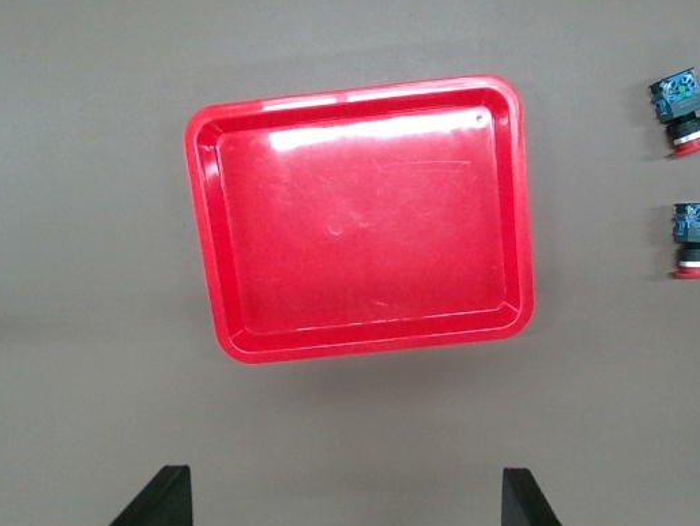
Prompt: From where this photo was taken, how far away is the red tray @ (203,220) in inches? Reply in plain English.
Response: Relative to the camera, the red tray @ (203,220) sits at a depth of 21.3 inches.

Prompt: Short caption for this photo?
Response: Red tray on a grey surface

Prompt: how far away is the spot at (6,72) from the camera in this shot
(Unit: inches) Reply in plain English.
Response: Along the camera's viewing axis, the spot at (6,72) is 22.0 inches out.

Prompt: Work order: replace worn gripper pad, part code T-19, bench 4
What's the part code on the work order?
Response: T-19

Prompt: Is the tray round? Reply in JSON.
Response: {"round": false, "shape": "rectangular with rounded corners"}

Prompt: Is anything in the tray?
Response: No, the tray is empty.

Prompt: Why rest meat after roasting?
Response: Resting lets the juices settle, so less is lost when the meat is cut.

